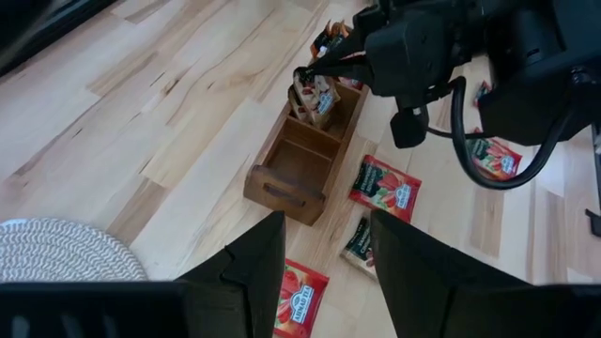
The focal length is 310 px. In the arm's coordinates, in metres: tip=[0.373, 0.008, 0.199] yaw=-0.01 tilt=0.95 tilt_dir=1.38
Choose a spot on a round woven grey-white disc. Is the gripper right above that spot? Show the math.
Round woven grey-white disc: pixel (54, 250)
Spot straight below the gripper: (259, 312)
Error right in the picture: about -0.176 m
Error up in the picture: about 0.039 m
Picture right, in the arm's axes = (cos(yaw), sin(yaw)) = (cos(-0.01), sin(-0.01)) = (1.000, -0.010)
Picture up, in the arm's axes = (-sin(yaw), cos(yaw)) = (0.010, 1.000)
Move = error right * picture right + error up * picture up = -0.176 * (1.000, -0.010) + 0.039 * (0.010, 1.000) = (-0.176, 0.041) m
New position = tip + move = (0.373, 0.008) + (-0.176, 0.041) = (0.197, 0.049) m
Length of the move = sqrt((-0.176)^2 + 0.041^2) = 0.181 m
Lined up (within 0.02 m)? 0.181 >= 0.02, so no
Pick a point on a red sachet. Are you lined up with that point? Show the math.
Red sachet: pixel (385, 191)
Spot straight below the gripper: (259, 312)
Error right in the picture: about 0.133 m
Error up in the picture: about 0.131 m
Picture right, in the arm's axes = (cos(yaw), sin(yaw)) = (cos(-0.01), sin(-0.01)) = (1.000, -0.010)
Picture up, in the arm's axes = (-sin(yaw), cos(yaw)) = (0.010, 1.000)
Move = error right * picture right + error up * picture up = 0.133 * (1.000, -0.010) + 0.131 * (0.010, 1.000) = (0.134, 0.130) m
New position = tip + move = (0.373, 0.008) + (0.134, 0.130) = (0.507, 0.138) m
Length of the move = sqrt(0.134^2 + 0.130^2) = 0.187 m
Lined up (within 0.02 m)? 0.187 >= 0.02, so no
